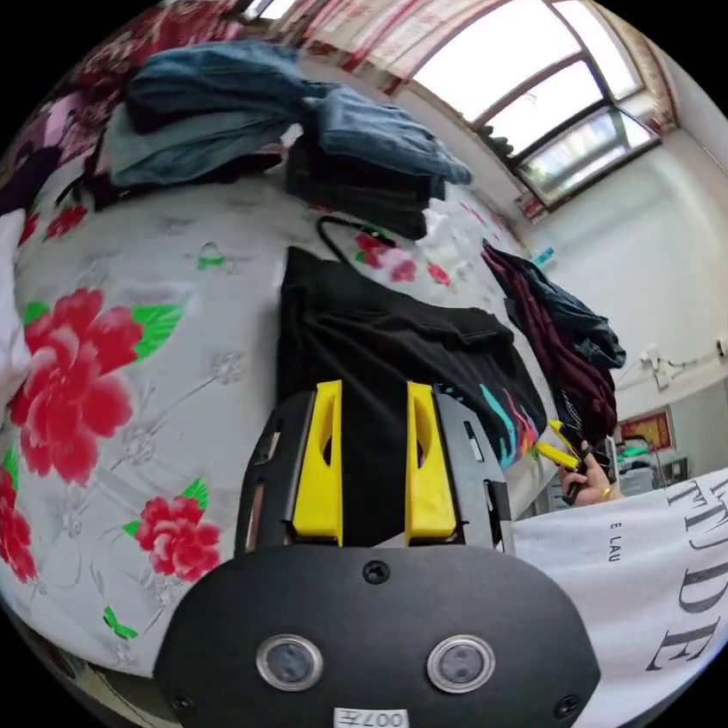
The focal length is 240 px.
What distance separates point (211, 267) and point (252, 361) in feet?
0.47

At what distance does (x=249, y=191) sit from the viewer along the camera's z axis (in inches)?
14.04

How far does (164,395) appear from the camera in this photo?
190 millimetres

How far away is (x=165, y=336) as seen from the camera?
0.21m

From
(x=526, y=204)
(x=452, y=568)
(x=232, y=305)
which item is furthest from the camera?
(x=526, y=204)

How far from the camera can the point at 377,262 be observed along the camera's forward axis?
45.1 cm

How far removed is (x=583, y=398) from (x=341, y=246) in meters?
0.90

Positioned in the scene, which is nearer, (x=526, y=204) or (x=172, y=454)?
(x=172, y=454)

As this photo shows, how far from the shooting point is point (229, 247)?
0.959 ft

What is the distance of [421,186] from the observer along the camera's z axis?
0.47m

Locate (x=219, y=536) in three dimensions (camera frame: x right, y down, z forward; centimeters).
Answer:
(-13.6, 15.2, 16.4)

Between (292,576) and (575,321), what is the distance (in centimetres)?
104.7

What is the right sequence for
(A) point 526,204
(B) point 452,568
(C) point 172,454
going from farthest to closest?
(A) point 526,204 → (C) point 172,454 → (B) point 452,568

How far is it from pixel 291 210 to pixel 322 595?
0.50 metres

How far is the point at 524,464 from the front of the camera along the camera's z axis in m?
0.45

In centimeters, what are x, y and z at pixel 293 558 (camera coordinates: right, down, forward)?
(-1.8, 4.5, 4.5)

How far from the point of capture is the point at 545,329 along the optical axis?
2.408ft

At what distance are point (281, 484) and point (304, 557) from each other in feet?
0.09

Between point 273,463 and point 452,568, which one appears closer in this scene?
point 452,568

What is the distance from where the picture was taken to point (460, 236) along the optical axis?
82.2 centimetres

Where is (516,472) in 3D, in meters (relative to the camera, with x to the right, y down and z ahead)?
(0.326, 0.228, 0.422)

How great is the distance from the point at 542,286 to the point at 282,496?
3.474 feet
